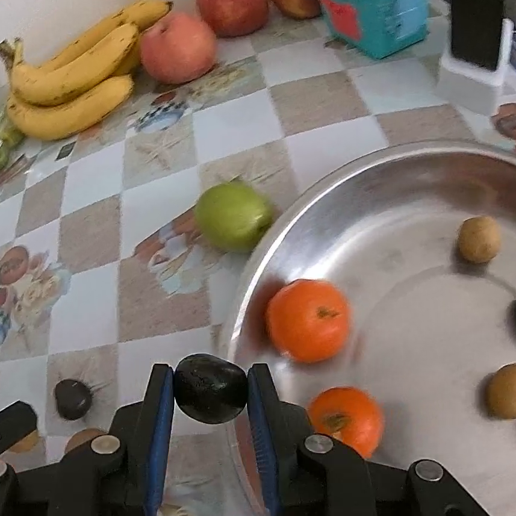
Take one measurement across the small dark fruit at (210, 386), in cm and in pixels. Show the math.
Physical span ≈ 2.3 cm
Opposite edges: (210, 354), (210, 423)
Span in pixels = 423 - 354 = 69 px
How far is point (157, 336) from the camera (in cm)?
22.3
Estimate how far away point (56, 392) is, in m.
0.215
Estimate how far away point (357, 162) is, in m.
0.175
